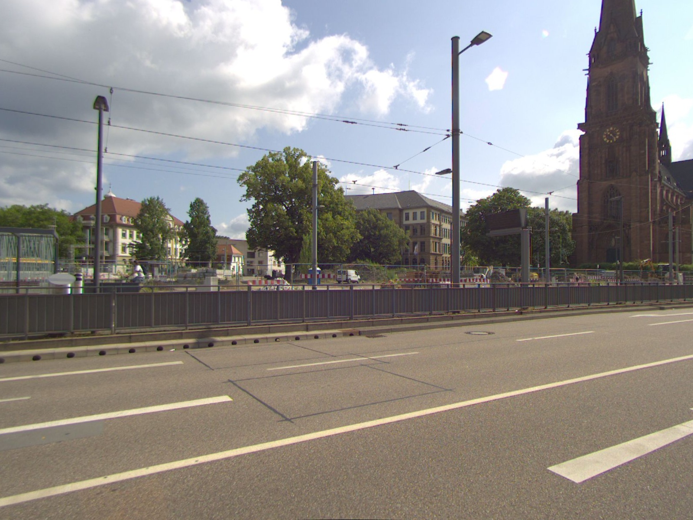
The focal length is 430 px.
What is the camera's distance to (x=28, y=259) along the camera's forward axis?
16835 mm

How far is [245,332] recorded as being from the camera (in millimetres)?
9825

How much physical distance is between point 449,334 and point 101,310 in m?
7.71

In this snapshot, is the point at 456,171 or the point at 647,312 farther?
the point at 647,312

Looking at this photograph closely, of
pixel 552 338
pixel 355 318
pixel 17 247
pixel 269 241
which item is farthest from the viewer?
pixel 269 241

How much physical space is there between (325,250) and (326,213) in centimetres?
933

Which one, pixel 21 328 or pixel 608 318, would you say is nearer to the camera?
pixel 21 328

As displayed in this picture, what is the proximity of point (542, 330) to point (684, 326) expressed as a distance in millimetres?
4105

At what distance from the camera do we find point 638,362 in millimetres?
6470

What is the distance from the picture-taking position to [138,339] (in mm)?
8770

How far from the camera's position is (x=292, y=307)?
35.4 ft

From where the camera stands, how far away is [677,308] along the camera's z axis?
1701 centimetres

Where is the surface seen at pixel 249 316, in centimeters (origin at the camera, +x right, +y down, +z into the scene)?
(-232, 130, 1021)

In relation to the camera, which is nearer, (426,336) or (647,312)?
(426,336)

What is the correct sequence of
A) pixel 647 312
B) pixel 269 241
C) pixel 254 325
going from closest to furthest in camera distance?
pixel 254 325 < pixel 647 312 < pixel 269 241

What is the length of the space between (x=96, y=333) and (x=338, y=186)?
7268 centimetres

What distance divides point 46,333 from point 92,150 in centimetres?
358

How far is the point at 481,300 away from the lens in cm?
1427

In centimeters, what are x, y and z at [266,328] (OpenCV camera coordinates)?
(-194, 158, 1030)

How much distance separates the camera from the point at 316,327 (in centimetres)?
1068

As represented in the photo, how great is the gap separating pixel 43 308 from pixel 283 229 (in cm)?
5660

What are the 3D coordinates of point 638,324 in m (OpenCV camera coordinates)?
(7.98, 1.70, 11.55)

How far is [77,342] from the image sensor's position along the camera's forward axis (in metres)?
8.32
